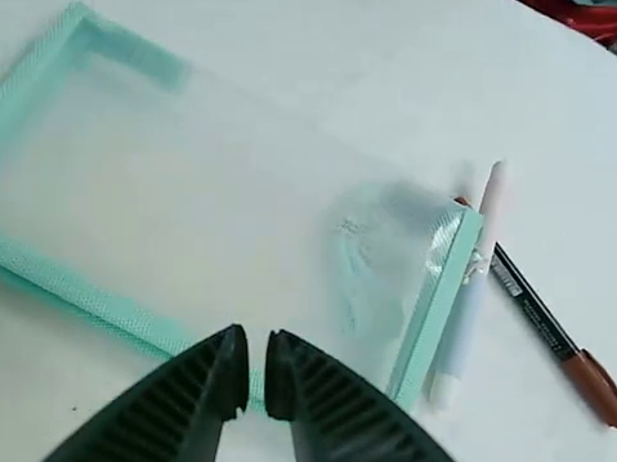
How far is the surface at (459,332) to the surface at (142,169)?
about 17.1 cm
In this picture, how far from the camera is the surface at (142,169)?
about 26.9 cm
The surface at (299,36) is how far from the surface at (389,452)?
about 28.3 cm
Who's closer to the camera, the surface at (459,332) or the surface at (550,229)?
the surface at (459,332)
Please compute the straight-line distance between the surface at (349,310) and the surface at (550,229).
about 14.2 cm
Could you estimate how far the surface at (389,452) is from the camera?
about 9.1 cm
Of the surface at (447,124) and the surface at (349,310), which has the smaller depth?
the surface at (349,310)
